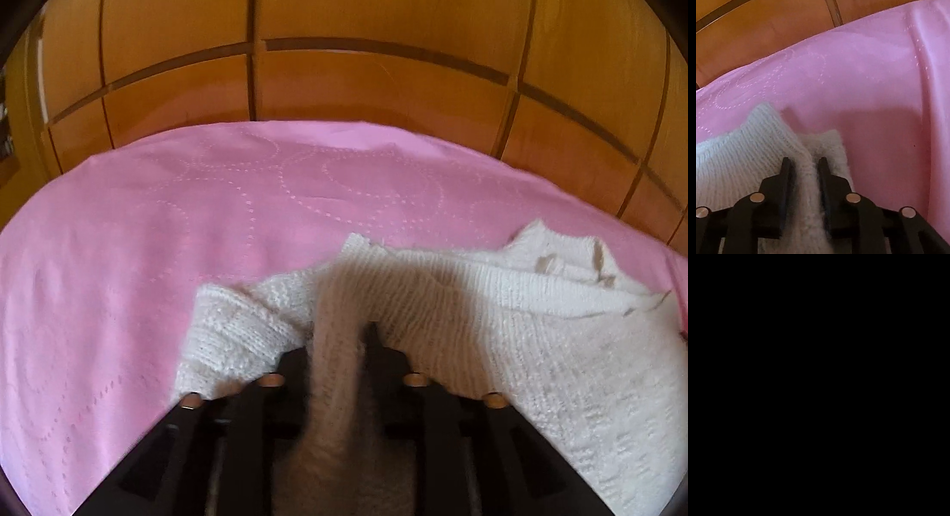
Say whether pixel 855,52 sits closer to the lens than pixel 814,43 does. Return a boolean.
true

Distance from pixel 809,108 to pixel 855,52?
about 118 mm

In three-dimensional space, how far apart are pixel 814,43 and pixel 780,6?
about 125 mm

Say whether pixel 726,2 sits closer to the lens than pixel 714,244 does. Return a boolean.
false

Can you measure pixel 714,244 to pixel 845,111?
about 147 mm

